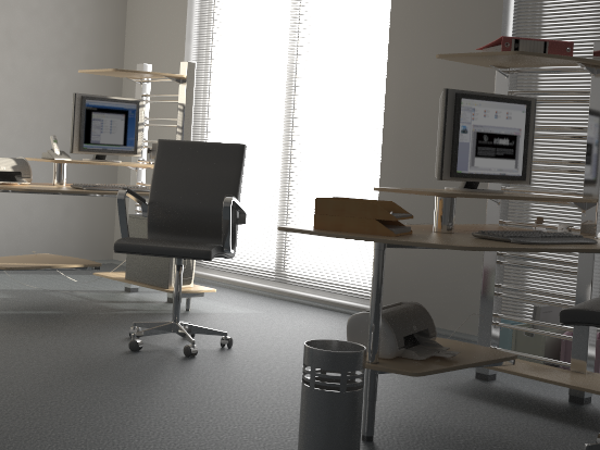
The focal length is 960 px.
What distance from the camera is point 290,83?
677cm

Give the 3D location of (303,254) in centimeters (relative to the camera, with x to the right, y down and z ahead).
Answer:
(2, 20, 668)

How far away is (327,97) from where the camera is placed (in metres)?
6.53

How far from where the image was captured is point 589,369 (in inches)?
170

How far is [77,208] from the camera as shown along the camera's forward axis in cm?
780

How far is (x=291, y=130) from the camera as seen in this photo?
691 centimetres

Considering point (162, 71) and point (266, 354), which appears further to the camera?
point (162, 71)

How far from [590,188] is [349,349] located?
1.52 m

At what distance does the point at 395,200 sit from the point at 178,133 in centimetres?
144

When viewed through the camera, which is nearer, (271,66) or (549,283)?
(549,283)

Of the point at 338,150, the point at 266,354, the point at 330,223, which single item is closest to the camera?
the point at 330,223

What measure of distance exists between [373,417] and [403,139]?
283 cm

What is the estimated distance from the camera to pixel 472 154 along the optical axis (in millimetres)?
4076

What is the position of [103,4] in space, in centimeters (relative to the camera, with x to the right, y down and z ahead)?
(-162, -182, 779)

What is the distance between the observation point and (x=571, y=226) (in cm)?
418

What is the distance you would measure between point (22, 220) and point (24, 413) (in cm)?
420

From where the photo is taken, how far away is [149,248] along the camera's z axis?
455 centimetres

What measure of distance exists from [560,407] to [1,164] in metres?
3.33

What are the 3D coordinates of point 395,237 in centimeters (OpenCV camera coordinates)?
(33, 4, 344)

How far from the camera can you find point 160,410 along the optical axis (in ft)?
12.0

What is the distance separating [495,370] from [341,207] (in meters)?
1.24

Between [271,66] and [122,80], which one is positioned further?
[122,80]

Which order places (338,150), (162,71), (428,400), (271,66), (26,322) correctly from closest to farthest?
(428,400)
(26,322)
(338,150)
(271,66)
(162,71)
